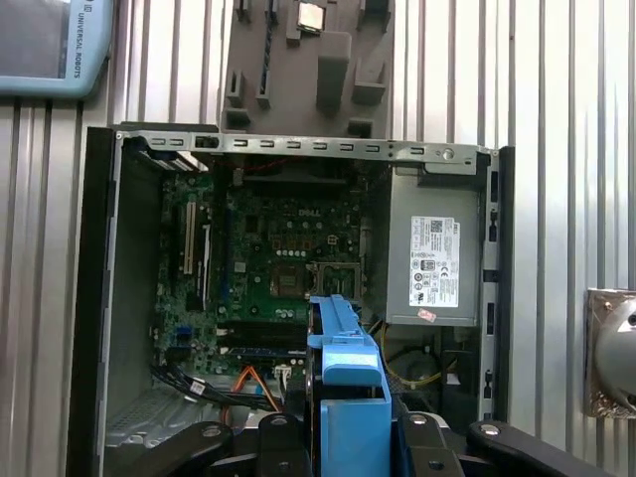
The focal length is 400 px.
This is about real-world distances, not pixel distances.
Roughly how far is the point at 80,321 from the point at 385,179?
0.290m

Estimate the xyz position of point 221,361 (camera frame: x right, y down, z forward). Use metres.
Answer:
(-0.113, 0.141, 0.471)

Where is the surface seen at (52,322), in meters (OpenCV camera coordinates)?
(-0.332, 0.100, 0.493)

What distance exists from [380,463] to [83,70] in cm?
53.7

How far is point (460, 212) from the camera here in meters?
0.342

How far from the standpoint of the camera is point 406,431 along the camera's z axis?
10.6 cm

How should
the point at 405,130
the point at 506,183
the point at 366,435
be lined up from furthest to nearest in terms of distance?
the point at 405,130 → the point at 506,183 → the point at 366,435

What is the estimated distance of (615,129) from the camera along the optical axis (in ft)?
1.677

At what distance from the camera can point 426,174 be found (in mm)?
334

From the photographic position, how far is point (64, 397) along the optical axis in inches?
19.27

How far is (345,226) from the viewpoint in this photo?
480 mm

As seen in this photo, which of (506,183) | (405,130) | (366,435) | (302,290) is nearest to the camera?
(366,435)

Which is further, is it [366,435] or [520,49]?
[520,49]

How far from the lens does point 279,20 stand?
1.637 feet

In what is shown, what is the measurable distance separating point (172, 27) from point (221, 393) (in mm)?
458

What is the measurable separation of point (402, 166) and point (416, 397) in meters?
0.270

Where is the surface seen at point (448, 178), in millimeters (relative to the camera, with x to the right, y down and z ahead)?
(114, -55, 337)

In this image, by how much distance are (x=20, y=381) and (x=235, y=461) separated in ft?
1.758

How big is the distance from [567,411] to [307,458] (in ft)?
1.776

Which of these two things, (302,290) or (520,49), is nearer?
(302,290)

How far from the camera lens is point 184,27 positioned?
510 mm

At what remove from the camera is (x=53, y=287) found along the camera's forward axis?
49.4 centimetres

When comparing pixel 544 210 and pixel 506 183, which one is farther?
pixel 544 210
